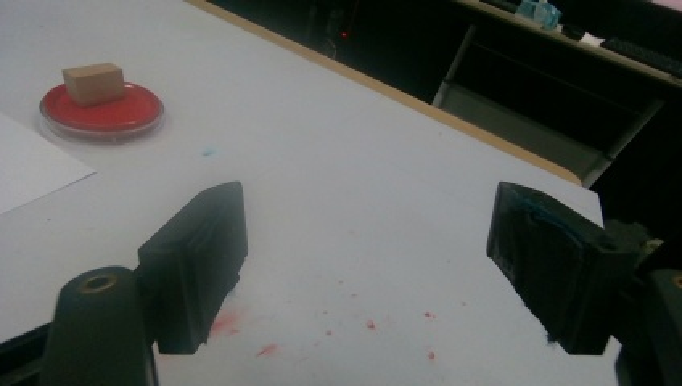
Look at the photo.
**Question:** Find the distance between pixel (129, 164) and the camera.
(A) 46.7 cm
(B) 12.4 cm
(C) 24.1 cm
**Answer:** C

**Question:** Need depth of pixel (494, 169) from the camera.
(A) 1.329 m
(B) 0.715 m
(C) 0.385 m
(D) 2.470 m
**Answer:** C

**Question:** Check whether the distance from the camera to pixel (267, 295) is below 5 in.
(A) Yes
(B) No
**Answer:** B

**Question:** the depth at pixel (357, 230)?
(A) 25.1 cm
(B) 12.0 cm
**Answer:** A

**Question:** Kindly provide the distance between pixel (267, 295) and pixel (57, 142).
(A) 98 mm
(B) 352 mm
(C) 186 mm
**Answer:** C

